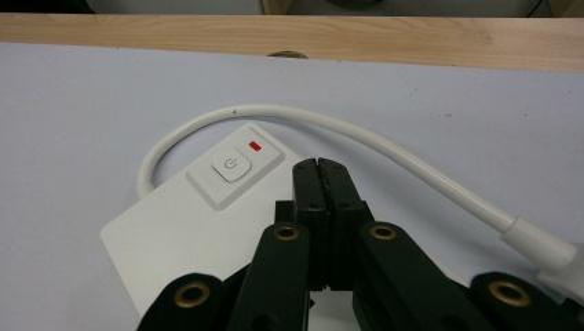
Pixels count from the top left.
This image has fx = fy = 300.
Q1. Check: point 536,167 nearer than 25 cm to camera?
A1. yes

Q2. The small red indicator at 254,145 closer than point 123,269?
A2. no

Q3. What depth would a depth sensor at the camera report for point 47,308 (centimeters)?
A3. Around 13.3 cm.

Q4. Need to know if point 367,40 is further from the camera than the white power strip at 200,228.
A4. yes

